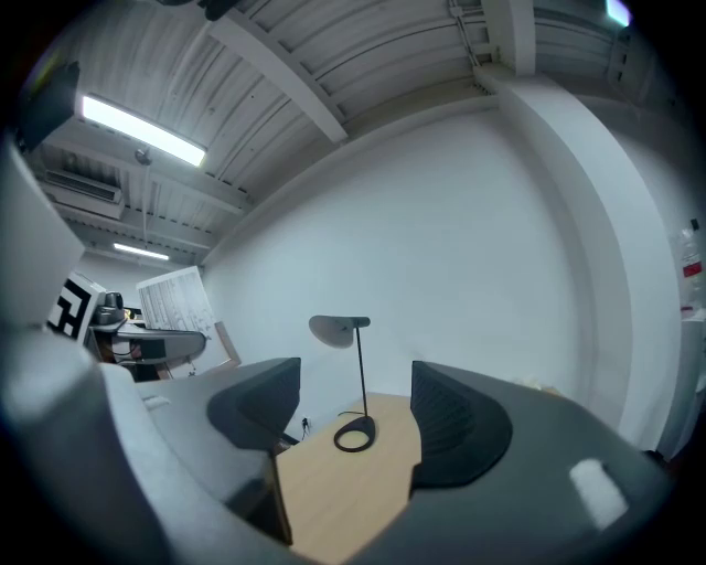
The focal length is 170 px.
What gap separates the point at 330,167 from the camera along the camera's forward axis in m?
1.38

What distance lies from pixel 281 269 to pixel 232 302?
4.137 feet

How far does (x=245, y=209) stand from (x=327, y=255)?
184.4cm

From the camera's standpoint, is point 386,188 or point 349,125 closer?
point 386,188

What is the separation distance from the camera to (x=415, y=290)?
854mm

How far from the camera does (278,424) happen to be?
0.07 meters

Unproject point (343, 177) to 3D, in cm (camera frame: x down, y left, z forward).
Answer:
(-86.1, 9.1, 126.7)

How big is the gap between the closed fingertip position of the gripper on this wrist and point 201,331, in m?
0.20

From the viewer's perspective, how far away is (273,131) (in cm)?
126.7

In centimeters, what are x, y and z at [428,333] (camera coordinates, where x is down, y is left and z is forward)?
(27.1, -37.4, 78.6)

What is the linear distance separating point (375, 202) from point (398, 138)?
0.61 m

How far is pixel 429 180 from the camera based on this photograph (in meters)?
0.89

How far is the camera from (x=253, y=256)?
185.7 cm

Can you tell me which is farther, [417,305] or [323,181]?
[323,181]

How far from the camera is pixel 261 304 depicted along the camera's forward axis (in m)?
1.59

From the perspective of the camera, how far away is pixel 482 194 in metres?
0.72

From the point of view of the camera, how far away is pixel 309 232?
4.462 ft

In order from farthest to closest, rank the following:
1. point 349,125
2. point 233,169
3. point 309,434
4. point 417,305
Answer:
point 233,169 > point 349,125 > point 309,434 > point 417,305

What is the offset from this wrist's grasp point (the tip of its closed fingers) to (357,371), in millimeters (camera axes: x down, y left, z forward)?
(501, -28, 839)

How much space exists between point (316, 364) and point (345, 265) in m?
0.74

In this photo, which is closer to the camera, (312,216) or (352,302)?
(352,302)

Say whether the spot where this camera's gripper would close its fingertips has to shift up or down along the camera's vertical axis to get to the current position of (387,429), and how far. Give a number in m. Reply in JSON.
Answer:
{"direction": "down", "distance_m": 0.519}

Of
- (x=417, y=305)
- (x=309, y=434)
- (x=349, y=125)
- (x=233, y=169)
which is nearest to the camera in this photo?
(x=417, y=305)

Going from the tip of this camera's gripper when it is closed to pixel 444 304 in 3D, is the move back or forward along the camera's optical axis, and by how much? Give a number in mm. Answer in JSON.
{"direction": "forward", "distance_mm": 663}

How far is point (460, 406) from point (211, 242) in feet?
14.84

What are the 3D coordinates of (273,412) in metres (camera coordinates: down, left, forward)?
(0.063, 0.039, 0.064)

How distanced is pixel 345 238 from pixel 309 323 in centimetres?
79.3
